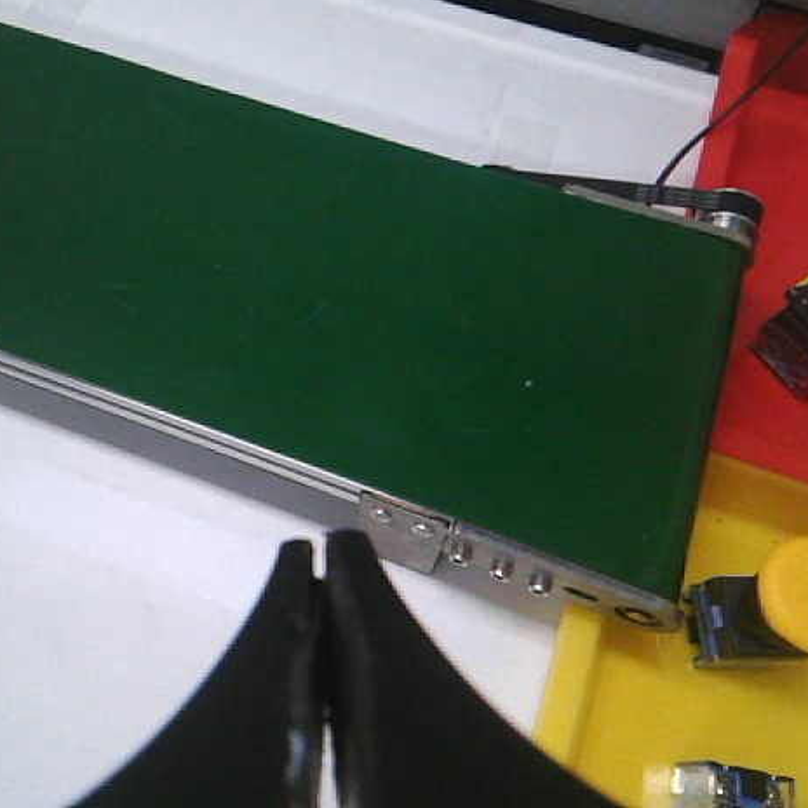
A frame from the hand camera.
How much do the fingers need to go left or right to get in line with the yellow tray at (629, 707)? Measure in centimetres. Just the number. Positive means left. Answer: -11.7
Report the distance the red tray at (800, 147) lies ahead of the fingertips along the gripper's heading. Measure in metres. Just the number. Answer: 0.355
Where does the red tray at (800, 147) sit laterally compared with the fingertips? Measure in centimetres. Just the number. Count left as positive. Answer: -24.9
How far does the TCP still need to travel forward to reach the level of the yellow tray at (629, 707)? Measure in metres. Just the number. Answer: 0.163
